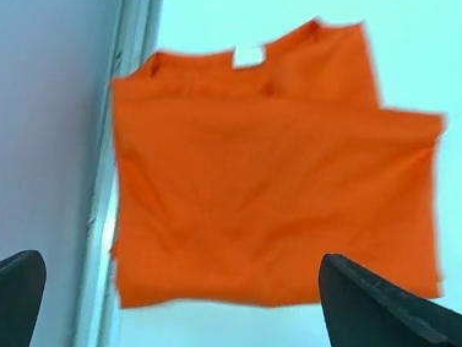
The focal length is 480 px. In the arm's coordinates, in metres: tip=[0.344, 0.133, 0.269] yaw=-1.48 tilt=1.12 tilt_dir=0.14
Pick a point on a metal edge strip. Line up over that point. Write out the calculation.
Metal edge strip: pixel (137, 4)
Going straight down, the gripper lands at: (224, 297)
Offset right in the image: about -0.081 m
Offset up in the image: about 0.273 m
Image right, in the arm's axes = (cos(yaw), sin(yaw)) = (cos(-1.48), sin(-1.48)) = (0.091, -0.996)
Image up, in the arm's axes = (-sin(yaw), cos(yaw)) = (0.996, 0.091)
Move = offset right * image right + offset up * image up = -0.081 * (0.091, -0.996) + 0.273 * (0.996, 0.091) = (0.265, 0.106) m
Goal = tip + move = (0.344, 0.133) + (0.265, 0.106) = (0.609, 0.239) m
Length of the move = sqrt(0.265^2 + 0.106^2) = 0.285 m
Lined up already (within 0.02 m)? 0.285 >= 0.02, so no
